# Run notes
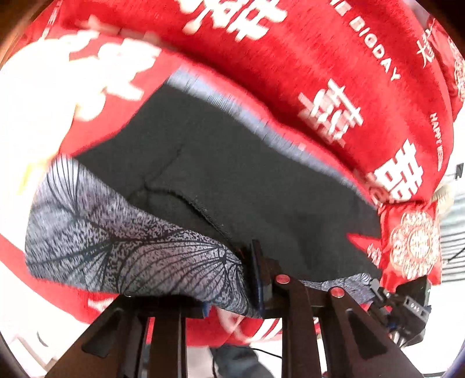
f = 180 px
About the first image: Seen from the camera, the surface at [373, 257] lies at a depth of 45 centimeters.
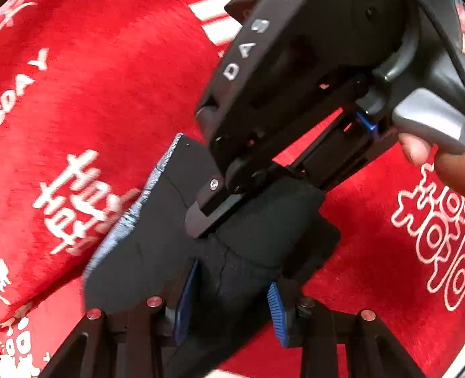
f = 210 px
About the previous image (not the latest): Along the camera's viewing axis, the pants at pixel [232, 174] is 25 centimeters out.
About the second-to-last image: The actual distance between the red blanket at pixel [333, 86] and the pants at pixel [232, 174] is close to 30 centimeters.
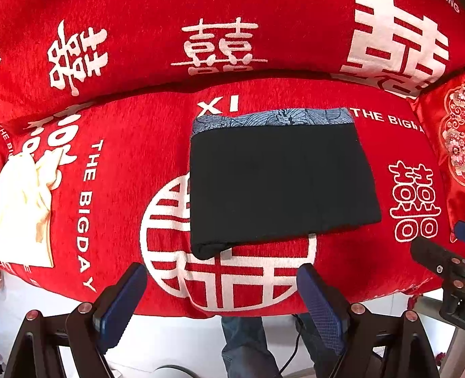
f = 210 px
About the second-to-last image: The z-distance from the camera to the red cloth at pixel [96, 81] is 20 centimeters.
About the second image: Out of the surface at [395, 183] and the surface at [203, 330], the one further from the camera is the surface at [395, 183].
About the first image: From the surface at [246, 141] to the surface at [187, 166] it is 12 centimeters.
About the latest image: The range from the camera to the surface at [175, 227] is 36 centimeters.
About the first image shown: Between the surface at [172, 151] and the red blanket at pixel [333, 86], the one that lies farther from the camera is the red blanket at pixel [333, 86].
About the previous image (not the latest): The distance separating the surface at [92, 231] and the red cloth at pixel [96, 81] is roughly 22 centimeters.
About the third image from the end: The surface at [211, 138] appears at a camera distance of 25 centimeters.
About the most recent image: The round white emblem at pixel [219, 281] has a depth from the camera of 33 centimeters.
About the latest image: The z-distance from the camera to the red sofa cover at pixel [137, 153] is 40 centimeters.
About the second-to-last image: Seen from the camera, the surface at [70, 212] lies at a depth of 24 centimeters.
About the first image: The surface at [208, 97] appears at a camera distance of 26 centimeters.
